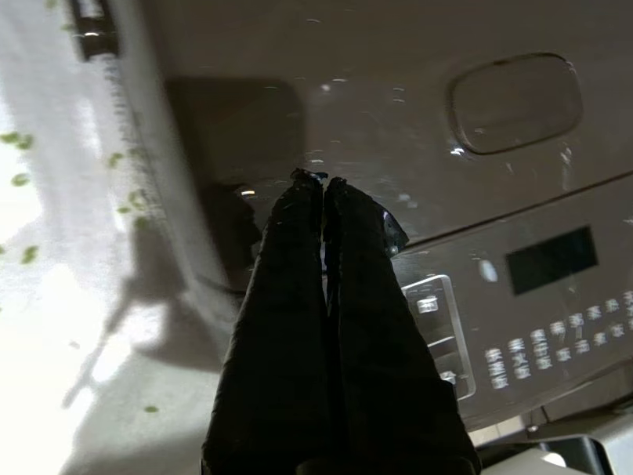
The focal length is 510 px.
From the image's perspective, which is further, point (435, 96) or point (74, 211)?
point (74, 211)

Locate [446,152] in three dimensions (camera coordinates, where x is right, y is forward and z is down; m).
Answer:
(0.044, 0.174, -0.029)

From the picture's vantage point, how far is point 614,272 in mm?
197

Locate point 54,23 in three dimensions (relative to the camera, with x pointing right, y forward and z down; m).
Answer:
(-0.187, 0.344, -0.154)

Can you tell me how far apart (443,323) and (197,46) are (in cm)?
11.9

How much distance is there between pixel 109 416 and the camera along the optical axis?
32.4 cm

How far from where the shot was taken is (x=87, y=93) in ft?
1.133

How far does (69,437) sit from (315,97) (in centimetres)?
28.2

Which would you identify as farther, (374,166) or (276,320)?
(374,166)

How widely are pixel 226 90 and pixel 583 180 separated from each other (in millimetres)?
133

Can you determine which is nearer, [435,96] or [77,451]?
[435,96]

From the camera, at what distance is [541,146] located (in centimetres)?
18.7

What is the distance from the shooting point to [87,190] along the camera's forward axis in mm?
340

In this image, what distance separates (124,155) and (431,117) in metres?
0.250

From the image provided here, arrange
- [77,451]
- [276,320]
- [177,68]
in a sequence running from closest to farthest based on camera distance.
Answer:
[276,320]
[177,68]
[77,451]

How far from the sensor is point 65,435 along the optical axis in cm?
31.3

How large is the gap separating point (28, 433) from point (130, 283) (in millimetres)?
114

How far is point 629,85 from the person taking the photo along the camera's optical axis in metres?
0.201

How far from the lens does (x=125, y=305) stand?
1.107 ft

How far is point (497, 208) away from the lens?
18.0 cm

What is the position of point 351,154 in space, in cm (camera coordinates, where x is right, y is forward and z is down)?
(1.1, 16.3, -2.7)

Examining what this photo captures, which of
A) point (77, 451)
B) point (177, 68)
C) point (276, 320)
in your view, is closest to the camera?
point (276, 320)

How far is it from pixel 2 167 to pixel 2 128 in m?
0.027
